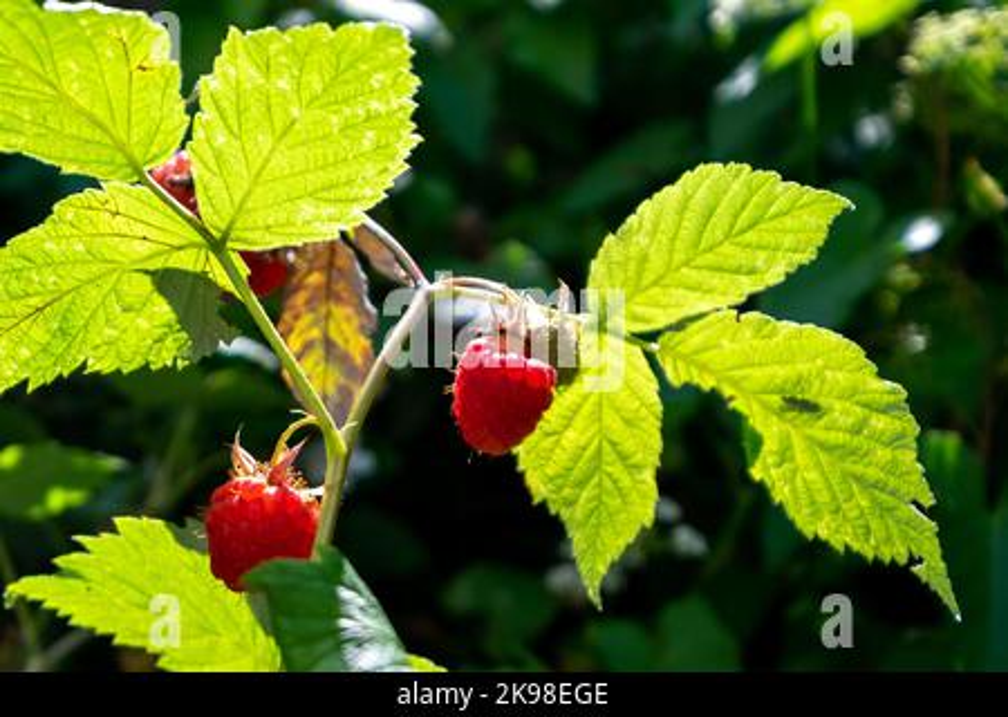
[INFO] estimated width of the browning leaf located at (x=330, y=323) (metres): 0.017
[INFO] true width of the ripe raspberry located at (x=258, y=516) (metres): 0.015
